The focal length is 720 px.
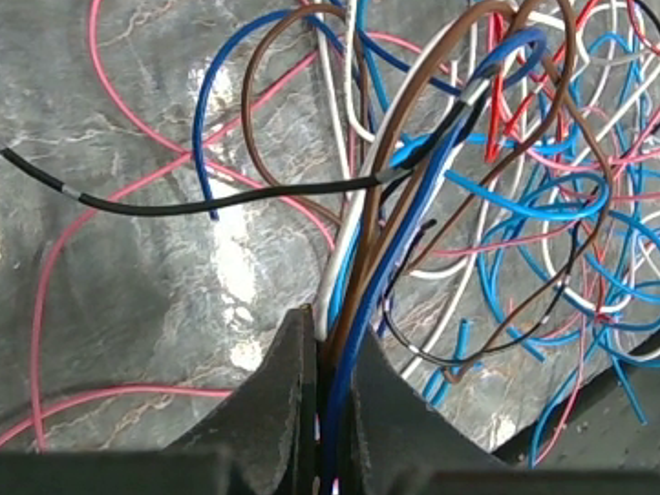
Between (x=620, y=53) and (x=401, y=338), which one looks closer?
(x=401, y=338)

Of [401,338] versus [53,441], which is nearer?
[53,441]

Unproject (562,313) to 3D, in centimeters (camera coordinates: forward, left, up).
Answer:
(28.3, -9.2, -2.6)

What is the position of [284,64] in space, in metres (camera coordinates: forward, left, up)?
(0.173, 0.011, 0.044)

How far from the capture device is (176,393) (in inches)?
6.30

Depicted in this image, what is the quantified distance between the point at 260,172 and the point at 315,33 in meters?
0.039

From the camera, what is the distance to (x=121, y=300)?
0.149 meters

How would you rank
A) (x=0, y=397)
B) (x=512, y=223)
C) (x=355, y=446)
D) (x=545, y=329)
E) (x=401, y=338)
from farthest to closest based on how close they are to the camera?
(x=545, y=329) > (x=512, y=223) > (x=401, y=338) > (x=0, y=397) > (x=355, y=446)

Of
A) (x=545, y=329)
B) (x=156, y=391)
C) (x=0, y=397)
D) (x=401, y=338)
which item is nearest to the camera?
(x=0, y=397)

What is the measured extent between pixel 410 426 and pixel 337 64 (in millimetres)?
121

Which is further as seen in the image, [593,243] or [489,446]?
[593,243]

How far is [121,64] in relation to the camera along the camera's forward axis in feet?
0.470

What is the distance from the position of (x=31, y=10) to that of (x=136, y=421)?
3.34 inches

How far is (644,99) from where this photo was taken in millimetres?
298

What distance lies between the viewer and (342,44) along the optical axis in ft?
0.604

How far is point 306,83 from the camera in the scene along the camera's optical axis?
0.178 meters

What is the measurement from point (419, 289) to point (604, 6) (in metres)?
0.147

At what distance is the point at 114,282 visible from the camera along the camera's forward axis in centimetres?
14.7

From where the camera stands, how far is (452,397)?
9.29 inches

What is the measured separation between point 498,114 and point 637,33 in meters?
0.121

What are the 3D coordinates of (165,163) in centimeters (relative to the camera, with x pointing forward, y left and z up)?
(15.2, 3.5, 1.8)

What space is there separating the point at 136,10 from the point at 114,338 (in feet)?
0.221

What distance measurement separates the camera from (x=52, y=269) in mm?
137
